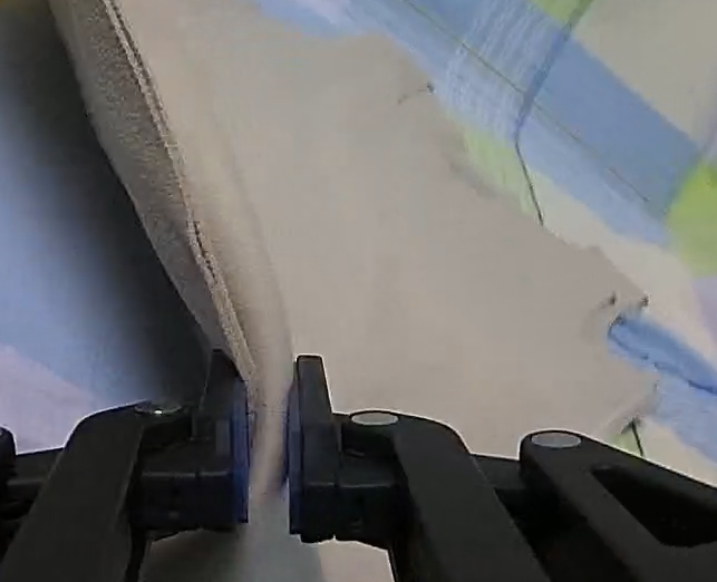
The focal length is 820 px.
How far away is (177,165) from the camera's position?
0.13 m

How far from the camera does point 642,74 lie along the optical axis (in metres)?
0.69

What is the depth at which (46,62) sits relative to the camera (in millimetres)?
268

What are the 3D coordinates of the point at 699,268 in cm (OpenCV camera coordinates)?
(29.1, -1.3, 67.1)

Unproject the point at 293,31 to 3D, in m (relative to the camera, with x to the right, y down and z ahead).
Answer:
(-0.038, -0.158, 0.493)

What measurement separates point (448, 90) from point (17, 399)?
1.652 feet

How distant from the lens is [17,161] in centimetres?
22.8

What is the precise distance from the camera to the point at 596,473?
9.0 cm

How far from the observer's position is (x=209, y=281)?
13.1 centimetres

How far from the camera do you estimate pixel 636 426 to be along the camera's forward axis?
0.37 meters

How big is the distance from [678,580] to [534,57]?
652mm

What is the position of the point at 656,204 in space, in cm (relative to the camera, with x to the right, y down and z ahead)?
(26.9, -7.2, 71.7)

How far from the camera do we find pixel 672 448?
1.260 feet

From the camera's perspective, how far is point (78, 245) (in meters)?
0.22
